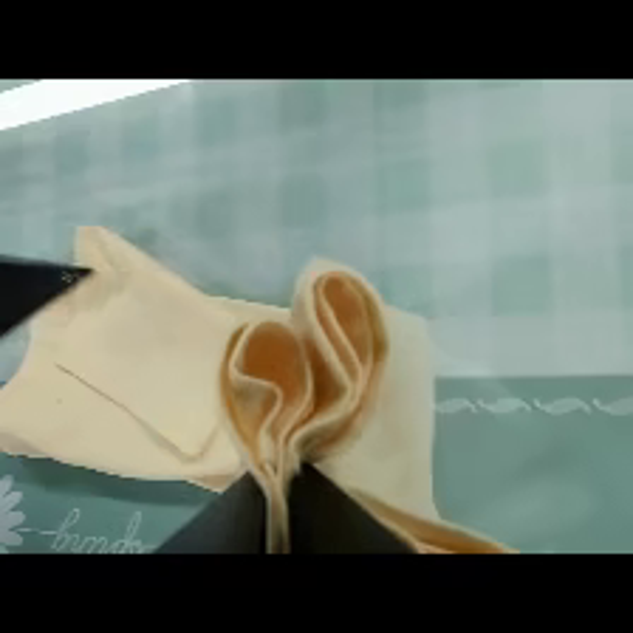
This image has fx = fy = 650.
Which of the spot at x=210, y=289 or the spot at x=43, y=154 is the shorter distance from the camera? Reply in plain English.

The closer one is the spot at x=210, y=289.

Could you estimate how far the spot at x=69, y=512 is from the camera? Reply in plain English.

Its depth is about 566 mm.

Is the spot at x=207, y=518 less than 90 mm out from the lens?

nope

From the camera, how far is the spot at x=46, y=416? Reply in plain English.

Somewhere near 563 mm.

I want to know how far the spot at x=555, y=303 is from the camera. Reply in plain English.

421 mm, roughly.

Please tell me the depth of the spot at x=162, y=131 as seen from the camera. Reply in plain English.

Its depth is about 572 mm.

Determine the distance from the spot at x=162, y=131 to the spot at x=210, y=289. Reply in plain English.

The distance is about 155 mm.

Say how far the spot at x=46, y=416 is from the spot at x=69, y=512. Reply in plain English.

It's about 86 mm.

